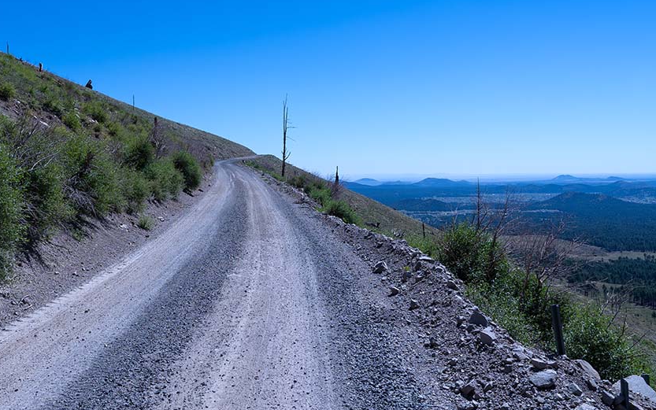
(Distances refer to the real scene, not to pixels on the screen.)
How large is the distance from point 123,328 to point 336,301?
3829mm

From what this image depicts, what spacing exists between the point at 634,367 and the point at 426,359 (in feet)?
19.9

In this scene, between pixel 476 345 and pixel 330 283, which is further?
pixel 330 283

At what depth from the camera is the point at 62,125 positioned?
62.6 feet

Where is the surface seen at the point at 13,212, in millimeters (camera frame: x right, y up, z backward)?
(-5596, -131, -7757)

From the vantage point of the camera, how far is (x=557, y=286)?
12.7 m

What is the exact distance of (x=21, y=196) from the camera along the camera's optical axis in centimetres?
903

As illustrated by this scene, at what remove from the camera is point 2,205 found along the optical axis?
7500 millimetres

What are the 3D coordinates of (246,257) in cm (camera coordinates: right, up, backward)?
(-220, -139, -1219)

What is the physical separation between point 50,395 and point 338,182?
31530 millimetres

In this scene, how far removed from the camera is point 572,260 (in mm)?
13922

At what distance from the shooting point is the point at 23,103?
60.2 ft

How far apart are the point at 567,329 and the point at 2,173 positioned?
11.5 metres

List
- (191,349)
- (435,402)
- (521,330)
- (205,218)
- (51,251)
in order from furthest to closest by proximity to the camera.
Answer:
(205,218) → (51,251) → (521,330) → (191,349) → (435,402)

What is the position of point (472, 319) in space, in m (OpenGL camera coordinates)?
(2.11, -1.69, -7.24)

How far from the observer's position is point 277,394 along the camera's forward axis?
520cm

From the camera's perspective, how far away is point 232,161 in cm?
6605

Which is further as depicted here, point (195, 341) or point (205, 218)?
point (205, 218)

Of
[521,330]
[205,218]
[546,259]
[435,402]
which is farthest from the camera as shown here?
[205,218]

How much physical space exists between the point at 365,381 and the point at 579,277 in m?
15.1

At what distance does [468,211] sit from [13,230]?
11.2 metres

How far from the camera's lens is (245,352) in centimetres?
630

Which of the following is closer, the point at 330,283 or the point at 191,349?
the point at 191,349
